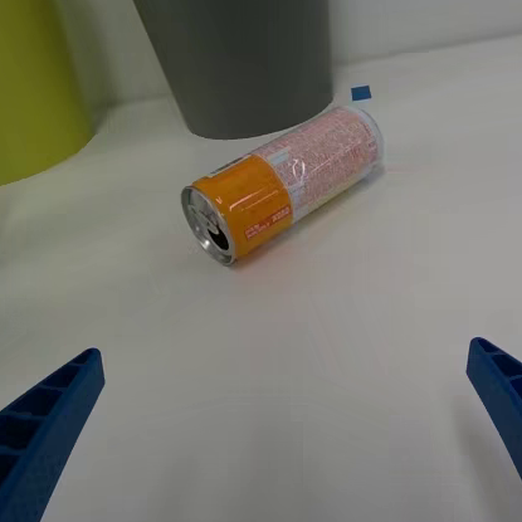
Using depth, how far is the light green bin at (27, 43) from the pink speckled can at (286, 179) in mm? Answer in a sentence.
The real-world distance between the light green bin at (27, 43) and the pink speckled can at (286, 179) is approximately 306 mm.

Measure the pink speckled can at (286, 179) for me, longest side. (Unit: mm) Answer in a sentence.
Lengthwise, the pink speckled can at (286, 179) comes in at around 137 mm.

Set the gripper width for the pink speckled can at (286, 179): how wide is it in mm? Answer in a sentence.
Measured across, the pink speckled can at (286, 179) comes to 52 mm.

